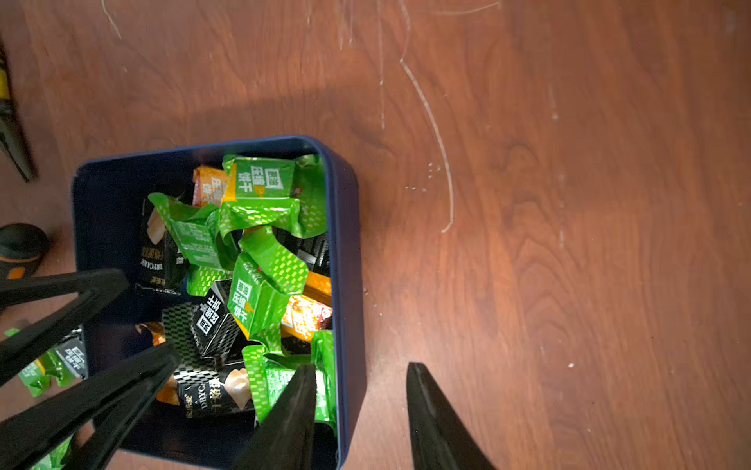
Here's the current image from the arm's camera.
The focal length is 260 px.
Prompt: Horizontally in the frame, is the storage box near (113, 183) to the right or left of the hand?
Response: left

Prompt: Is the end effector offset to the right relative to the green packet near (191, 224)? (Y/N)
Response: Y

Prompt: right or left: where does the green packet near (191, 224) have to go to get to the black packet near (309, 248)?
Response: right

